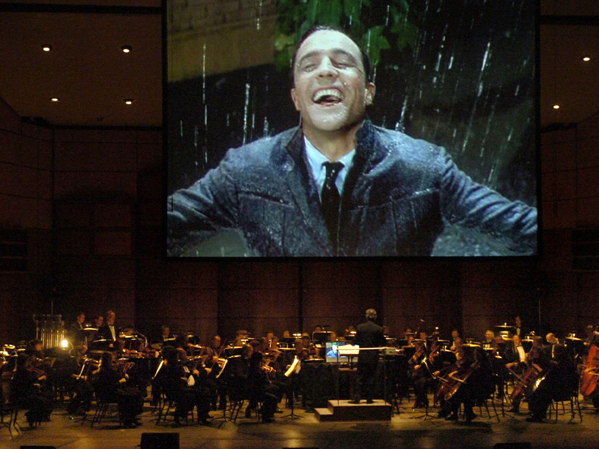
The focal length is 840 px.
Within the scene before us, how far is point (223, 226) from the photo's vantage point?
38.0ft

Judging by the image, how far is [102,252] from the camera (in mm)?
18423

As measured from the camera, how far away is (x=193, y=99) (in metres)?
11.7

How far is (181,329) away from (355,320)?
3.85 metres

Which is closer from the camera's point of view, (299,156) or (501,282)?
(299,156)

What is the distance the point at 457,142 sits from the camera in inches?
461

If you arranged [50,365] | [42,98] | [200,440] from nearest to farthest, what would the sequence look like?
[200,440] → [50,365] → [42,98]

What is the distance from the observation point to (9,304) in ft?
54.9

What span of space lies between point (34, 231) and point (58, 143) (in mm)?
2150

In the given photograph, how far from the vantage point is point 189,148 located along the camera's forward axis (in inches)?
459

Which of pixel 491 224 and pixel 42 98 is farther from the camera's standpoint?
pixel 42 98

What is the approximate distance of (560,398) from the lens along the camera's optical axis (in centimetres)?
1183

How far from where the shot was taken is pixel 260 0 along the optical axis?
11.7m

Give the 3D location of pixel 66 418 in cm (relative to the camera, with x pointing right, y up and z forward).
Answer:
(-349, -291, 1263)

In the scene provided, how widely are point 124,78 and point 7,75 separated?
2.08m

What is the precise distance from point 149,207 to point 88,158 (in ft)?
5.76

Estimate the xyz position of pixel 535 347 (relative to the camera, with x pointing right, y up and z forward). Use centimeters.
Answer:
(339, -176, 1189)

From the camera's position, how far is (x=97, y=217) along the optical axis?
18490 mm

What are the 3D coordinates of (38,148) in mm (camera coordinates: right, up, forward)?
(-5603, 1641, 18100)

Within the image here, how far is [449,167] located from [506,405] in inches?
170

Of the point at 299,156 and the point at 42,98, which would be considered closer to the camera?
the point at 299,156

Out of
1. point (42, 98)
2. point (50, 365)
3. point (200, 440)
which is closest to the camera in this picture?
point (200, 440)

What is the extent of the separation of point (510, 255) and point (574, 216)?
6.73m
